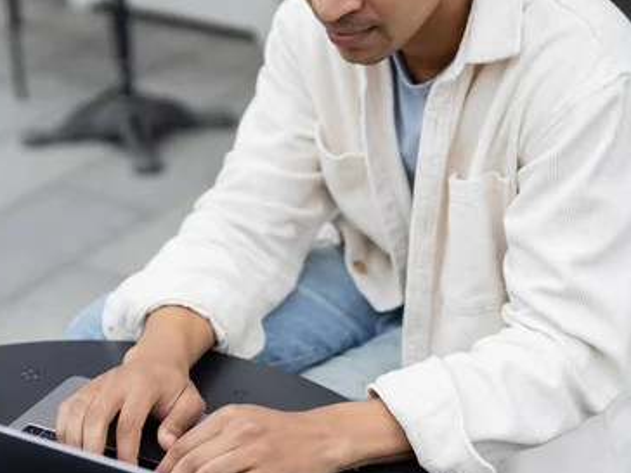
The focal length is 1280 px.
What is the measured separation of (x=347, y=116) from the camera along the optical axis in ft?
4.69

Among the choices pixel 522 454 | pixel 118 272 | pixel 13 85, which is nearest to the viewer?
pixel 522 454

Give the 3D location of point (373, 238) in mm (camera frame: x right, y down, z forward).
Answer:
(69, 2, 1509)

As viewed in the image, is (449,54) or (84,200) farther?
(84,200)

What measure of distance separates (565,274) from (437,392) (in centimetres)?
16

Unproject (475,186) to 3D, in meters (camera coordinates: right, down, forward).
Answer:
(0.16, -0.05, 1.29)

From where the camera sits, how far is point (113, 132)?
3554 mm

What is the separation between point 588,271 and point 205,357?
394mm

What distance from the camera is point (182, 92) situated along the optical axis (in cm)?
391

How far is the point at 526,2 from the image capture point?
1256mm

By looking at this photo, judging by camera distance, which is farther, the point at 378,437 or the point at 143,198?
the point at 143,198

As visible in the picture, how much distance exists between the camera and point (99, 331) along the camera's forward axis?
56.9 inches

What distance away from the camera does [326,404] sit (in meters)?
1.18

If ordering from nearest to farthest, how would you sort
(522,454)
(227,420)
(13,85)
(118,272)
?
(227,420), (522,454), (118,272), (13,85)

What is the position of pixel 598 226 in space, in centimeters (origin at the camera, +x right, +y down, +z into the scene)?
(26, -1, 117)

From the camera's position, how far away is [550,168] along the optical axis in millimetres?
1192

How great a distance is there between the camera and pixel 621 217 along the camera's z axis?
1.17 meters

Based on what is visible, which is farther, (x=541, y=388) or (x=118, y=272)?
(x=118, y=272)

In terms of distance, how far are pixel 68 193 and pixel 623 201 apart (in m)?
2.30

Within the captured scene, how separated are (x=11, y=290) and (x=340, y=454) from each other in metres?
1.89

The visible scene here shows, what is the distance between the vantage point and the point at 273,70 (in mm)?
1495

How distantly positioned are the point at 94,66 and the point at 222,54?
1.39ft

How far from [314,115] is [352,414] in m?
0.48
